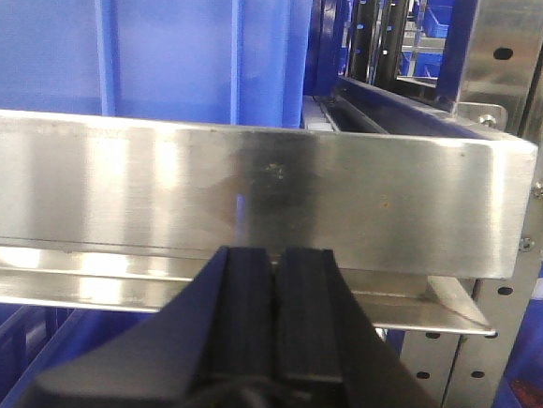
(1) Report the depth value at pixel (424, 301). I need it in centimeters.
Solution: 27.0
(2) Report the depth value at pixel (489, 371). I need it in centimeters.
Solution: 43.5
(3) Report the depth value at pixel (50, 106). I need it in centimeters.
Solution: 24.4
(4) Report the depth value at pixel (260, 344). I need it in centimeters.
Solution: 8.0
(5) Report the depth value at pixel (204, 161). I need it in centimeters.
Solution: 21.7
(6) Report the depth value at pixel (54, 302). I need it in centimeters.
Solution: 25.1
